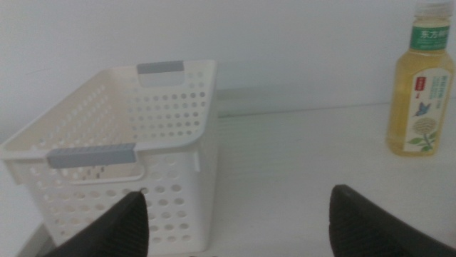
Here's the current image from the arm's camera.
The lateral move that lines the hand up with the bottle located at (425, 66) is 24cm to the right.
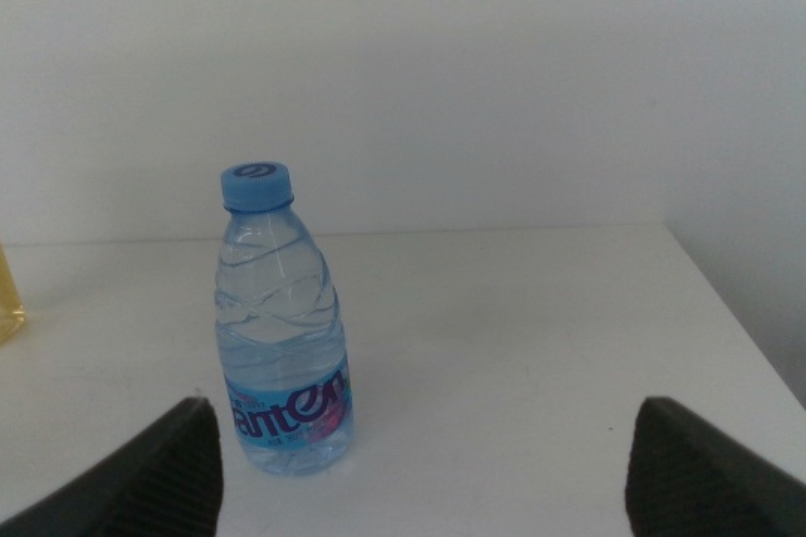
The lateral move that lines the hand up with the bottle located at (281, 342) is 6cm to the left.
